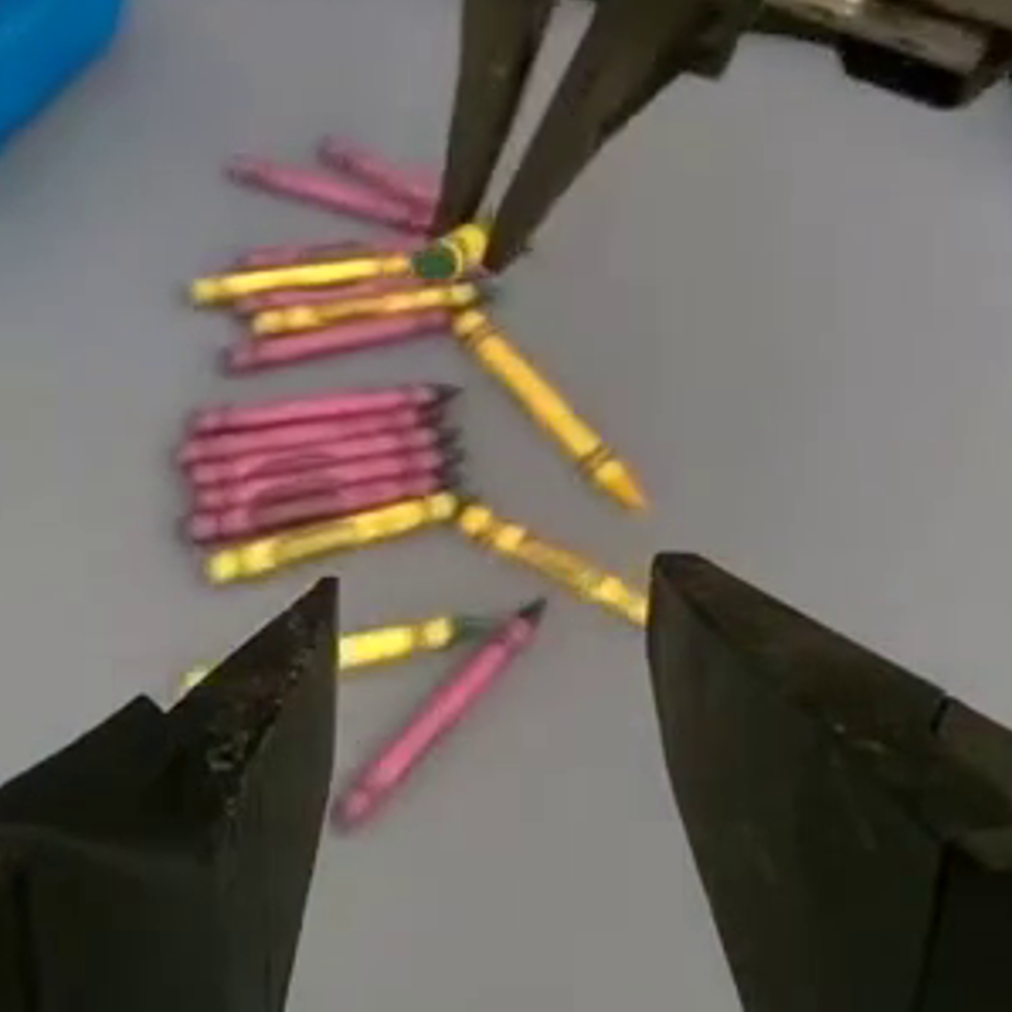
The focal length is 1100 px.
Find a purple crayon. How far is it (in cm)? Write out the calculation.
Location: (511, 640)
Opposite edges: (338, 827), (542, 600)
Size in the image = √((542 - 338)² + (827 - 600)²) = 305 px
Actual size ≈ 9.1 cm
Distance from the camera = focal length × actual size / size in the image = 1100 × 9.1 / 305 = 32.8 cm
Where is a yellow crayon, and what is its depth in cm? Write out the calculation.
Location: (487, 344)
Opposite edges: (462, 316), (641, 507)
Size in the image = √((641 - 462)² + (507 - 316)²) = 262 px
Actual size ≈ 9.0 cm
Distance from the camera = focal length × actual size / size in the image = 1100 × 9.0 / 262 = 37.8 cm
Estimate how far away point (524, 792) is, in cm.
30.7
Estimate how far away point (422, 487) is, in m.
0.349
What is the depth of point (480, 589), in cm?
33.9
